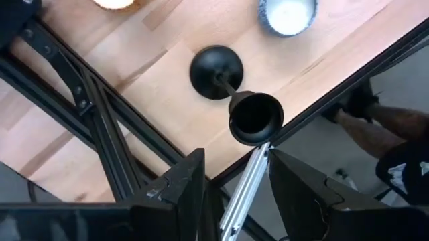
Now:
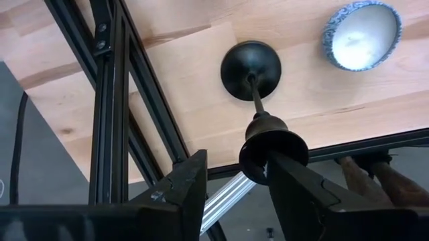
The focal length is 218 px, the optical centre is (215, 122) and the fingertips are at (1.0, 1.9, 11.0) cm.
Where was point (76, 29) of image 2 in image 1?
[55, 102]
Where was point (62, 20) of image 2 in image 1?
[40, 101]
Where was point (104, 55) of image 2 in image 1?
[89, 111]
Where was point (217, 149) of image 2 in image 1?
[220, 151]
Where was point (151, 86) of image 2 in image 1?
[138, 122]
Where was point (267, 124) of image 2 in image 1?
[240, 97]
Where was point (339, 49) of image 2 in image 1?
[276, 22]
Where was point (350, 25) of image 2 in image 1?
[275, 0]
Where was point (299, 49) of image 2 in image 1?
[247, 37]
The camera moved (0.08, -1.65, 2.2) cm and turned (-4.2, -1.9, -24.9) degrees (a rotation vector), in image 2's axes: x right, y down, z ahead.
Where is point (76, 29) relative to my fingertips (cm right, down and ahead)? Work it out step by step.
Same point in image 1: (55, 102)
Lens distortion: small
With the camera's turn undone = (55, 102) rotated by (4.2, 1.9, 24.9) degrees = (89, 23)
Disparity in x = 89 - 76 = 13 px
Pixels from centre = 89 - 215 = -126 px
Depth = (focal length × move right - pixels from centre × move ahead) / disparity = (218 × 0.08 - (-126) × 2.2) / 13 = (17.44 - (-277.2)) / 13 = 294.64 / 13 = 22.7 cm
Right of the camera ≈ -14.7 cm
Down from the camera ≈ -9.8 cm
Offset = (right, down, depth) - fingertips = (-14.7, -9.8, 22.7) - (1.0, 1.9, 11.0) = (-15.7, -11.7, 11.7) cm
Would the fingertips close on that exact spot? no
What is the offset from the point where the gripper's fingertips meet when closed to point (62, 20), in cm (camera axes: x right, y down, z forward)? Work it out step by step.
Same point in image 1: (40, 101)
Lens distortion: small
With the camera's turn undone = (40, 101) rotated by (4.2, 1.9, 24.9) degrees = (76, 16)
Disparity in x = 76 - 62 = 14 px
Pixels from centre = 76 - 215 = -139 px
Depth = (focal length × move right - pixels from centre × move ahead) / disparity = (218 × 0.08 - (-139) × 2.2) / 14 = (17.44 - (-305.8)) / 14 = 323.24 / 14 = 23.1 cm
Right of the camera ≈ -16.6 cm
Down from the camera ≈ -11.0 cm
Offset = (right, down, depth) - fingertips = (-16.6, -11.0, 23.1) - (1.0, 1.9, 11.0) = (-17.6, -12.9, 12.1) cm
Would the fingertips close on that exact spot? no
